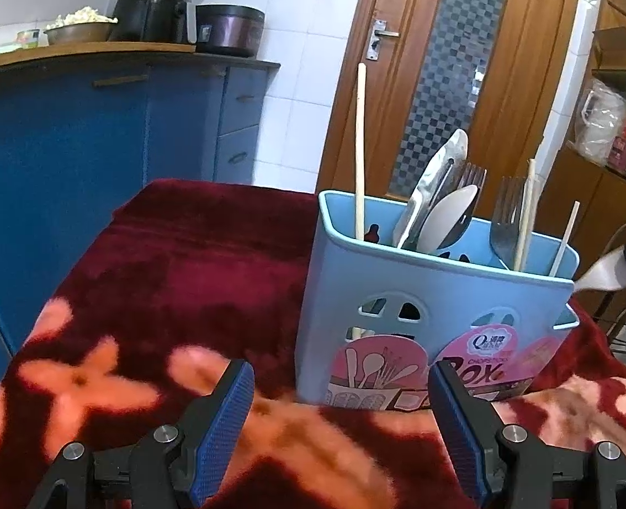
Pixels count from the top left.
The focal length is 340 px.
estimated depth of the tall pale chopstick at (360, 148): 7.6 in
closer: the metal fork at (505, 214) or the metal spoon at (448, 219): The metal spoon
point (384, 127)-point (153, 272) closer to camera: Point (153, 272)
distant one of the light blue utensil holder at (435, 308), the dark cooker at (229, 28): The dark cooker
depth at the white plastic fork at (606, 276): 6.2 in
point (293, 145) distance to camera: 55.8 in
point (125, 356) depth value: 8.0 in
